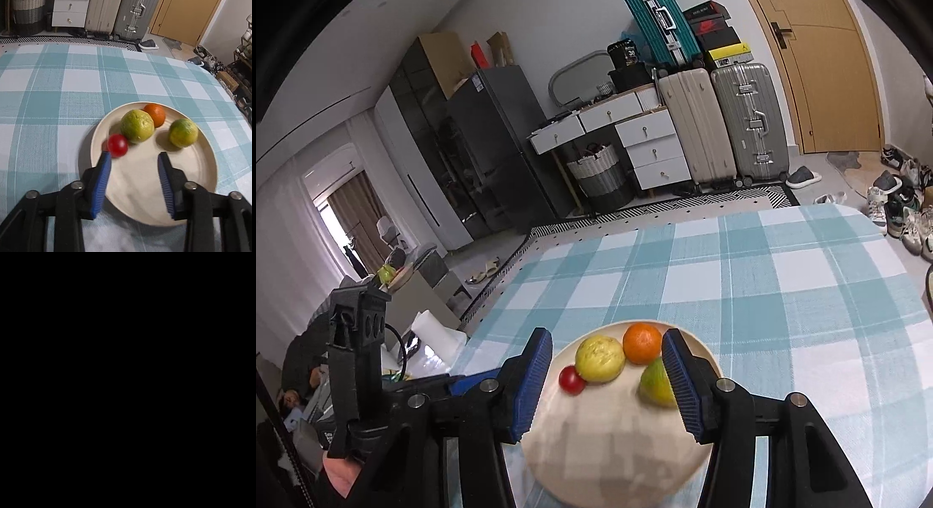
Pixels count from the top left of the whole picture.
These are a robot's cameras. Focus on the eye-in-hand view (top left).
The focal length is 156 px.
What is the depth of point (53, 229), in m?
0.123
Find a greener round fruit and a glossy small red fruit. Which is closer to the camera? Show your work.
Greener round fruit: pixel (183, 132), depth ≈ 22.3 cm
Glossy small red fruit: pixel (117, 145), depth ≈ 19.4 cm
Compare the depths: 19.4 < 22.3
Closer to the camera: glossy small red fruit
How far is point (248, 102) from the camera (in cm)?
137.7
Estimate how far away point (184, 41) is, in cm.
226.6
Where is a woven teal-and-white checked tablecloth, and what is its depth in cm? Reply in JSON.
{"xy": [38, 108], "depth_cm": 22.1}
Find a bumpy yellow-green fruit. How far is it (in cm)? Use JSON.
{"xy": [137, 125], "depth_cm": 20.1}
